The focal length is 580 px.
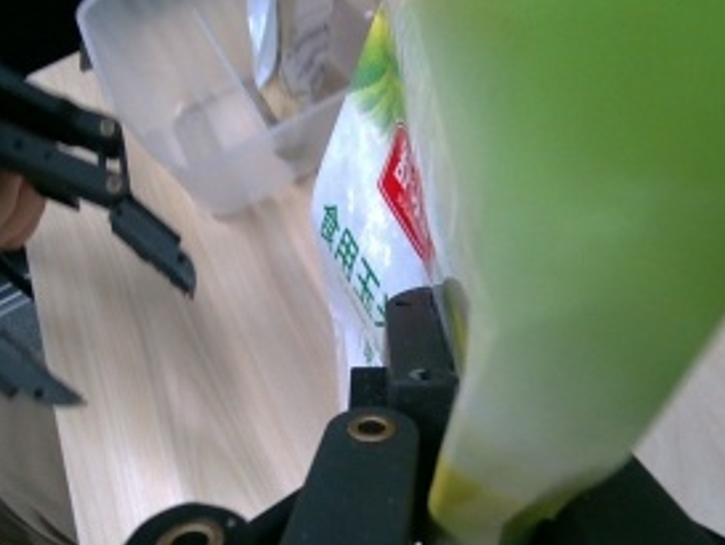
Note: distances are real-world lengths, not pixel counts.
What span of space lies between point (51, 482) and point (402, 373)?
0.392 metres

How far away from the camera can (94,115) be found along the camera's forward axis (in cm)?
21.9

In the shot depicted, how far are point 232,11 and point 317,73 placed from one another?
0.101 metres

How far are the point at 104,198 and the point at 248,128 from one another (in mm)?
206

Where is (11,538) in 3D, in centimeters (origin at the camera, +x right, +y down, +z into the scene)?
(-22.6, 17.2, 36.8)

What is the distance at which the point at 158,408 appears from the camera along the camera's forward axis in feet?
0.957

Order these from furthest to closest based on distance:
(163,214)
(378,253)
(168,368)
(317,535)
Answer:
(163,214)
(168,368)
(378,253)
(317,535)

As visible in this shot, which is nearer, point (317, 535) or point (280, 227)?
point (317, 535)

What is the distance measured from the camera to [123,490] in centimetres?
26.9

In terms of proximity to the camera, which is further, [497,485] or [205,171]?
[205,171]

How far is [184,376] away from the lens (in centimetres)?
29.9

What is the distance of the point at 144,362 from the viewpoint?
1.014ft

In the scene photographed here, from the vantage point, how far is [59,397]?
0.632 feet

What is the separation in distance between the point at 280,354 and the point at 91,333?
11.8 centimetres

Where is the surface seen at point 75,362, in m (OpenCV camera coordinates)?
(-0.158, 0.050, 0.319)

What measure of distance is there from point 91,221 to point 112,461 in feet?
0.568

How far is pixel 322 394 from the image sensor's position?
0.905 feet

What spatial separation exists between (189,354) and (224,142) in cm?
16.4

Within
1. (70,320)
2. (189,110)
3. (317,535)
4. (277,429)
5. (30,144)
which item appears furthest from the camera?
(189,110)

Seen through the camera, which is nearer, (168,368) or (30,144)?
(30,144)

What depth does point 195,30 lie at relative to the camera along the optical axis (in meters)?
0.396

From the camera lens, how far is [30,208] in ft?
0.821

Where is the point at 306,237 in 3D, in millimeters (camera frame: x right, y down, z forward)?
(-32, -20, 335)
